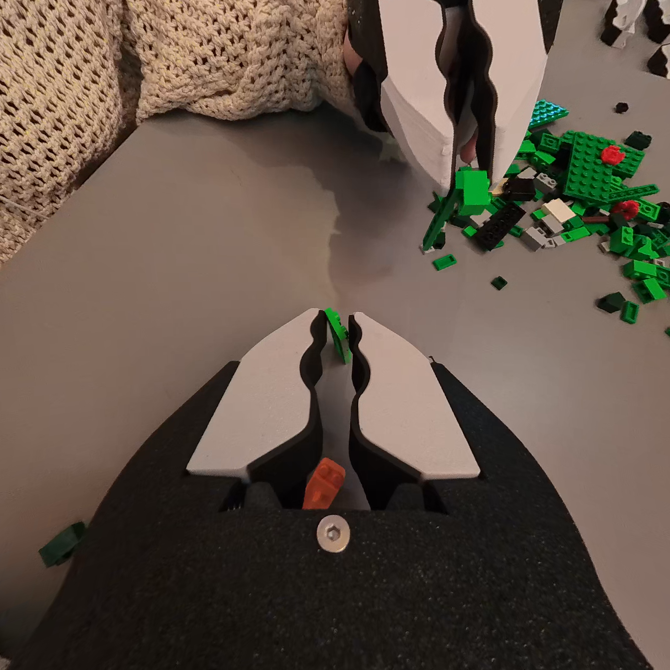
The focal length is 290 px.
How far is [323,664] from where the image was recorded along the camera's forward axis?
0.037m

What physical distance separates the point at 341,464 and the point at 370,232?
164 mm

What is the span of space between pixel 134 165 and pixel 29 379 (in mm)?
176

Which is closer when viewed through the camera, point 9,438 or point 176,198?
point 9,438

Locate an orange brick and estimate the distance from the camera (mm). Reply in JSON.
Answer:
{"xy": [324, 487], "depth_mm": 152}

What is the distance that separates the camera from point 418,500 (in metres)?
0.057

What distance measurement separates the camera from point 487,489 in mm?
60

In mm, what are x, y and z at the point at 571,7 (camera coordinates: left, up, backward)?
(-321, 444, -389)

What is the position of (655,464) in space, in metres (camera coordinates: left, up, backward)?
(-0.193, -0.078, -0.171)

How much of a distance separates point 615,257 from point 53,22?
17.54 inches

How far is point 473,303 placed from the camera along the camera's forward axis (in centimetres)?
20.3

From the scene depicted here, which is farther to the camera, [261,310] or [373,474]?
[261,310]

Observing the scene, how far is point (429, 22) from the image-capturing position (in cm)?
12.4

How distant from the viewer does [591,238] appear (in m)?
0.225

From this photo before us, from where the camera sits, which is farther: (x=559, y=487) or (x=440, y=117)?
(x=559, y=487)

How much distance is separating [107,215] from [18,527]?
0.201 meters

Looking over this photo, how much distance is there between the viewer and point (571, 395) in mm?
183

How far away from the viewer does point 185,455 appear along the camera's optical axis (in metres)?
0.066
